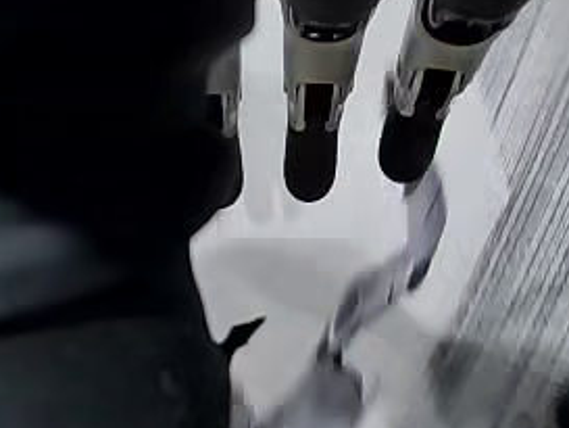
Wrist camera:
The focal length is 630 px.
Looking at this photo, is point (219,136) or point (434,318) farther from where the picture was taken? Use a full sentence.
Between point (219,136) and point (434,318), the more distant from the lens is point (434,318).
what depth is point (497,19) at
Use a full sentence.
Seen from the camera, point (497,19) lies at a depth of 107 mm.
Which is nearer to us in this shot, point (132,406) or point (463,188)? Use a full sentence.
Point (132,406) and point (463,188) differ in depth, and the closer of them is point (132,406).
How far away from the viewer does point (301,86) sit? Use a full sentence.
In camera coordinates, point (301,86) has a depth of 155 mm.
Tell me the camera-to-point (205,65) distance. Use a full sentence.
From the viewpoint of this photo, point (205,65) is 63 mm away.
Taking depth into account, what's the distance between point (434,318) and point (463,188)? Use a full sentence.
The 3D distance between point (434,318) and point (463,188) comes to 99 mm.
